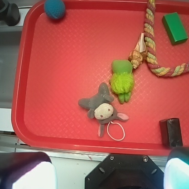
what is distance of the black box located at (171,131) to the camera Answer: Approximately 9.2 inches.
Which is further off, the green rectangular block located at (175,27) or the grey stuffed mouse located at (101,109)? Answer: The green rectangular block.
how wide would u say the green rectangular block located at (175,27) is Answer: Approximately 1.4 inches.
